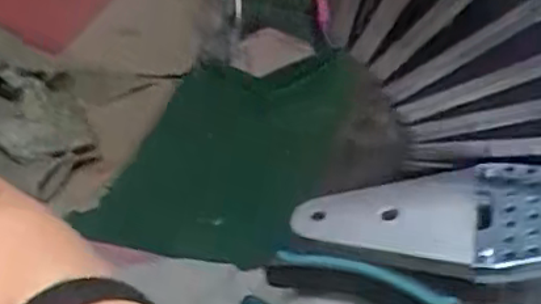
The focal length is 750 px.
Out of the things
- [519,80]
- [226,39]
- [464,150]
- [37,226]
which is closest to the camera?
[37,226]

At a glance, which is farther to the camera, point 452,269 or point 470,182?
point 470,182

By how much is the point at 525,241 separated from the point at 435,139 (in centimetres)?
7.7

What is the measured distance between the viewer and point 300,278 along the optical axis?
1.171 feet

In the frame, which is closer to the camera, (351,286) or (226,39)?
(351,286)

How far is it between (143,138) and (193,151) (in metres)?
0.13

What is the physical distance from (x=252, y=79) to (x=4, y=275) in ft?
5.19

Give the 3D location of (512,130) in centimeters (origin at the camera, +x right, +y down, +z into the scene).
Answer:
(12.0, -1.1, 36.3)

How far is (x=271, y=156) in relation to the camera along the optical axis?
173.9cm

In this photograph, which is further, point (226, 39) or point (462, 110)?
point (226, 39)

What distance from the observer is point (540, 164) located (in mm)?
366

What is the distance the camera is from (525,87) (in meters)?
0.34

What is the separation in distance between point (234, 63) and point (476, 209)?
1599 millimetres

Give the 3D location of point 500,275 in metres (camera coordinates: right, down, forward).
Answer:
(0.103, 0.055, 0.326)

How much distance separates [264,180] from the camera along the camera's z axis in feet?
5.68

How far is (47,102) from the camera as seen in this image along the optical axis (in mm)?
1715

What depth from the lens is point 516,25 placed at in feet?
1.06

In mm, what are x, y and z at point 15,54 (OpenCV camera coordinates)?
(-585, -225, 1784)

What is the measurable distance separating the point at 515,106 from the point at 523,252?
0.07 metres

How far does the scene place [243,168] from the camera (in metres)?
1.75

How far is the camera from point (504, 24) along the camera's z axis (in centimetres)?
32.6

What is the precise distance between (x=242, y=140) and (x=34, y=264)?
149.7 centimetres

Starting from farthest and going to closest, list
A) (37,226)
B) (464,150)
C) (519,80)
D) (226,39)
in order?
(226,39) > (464,150) > (519,80) > (37,226)
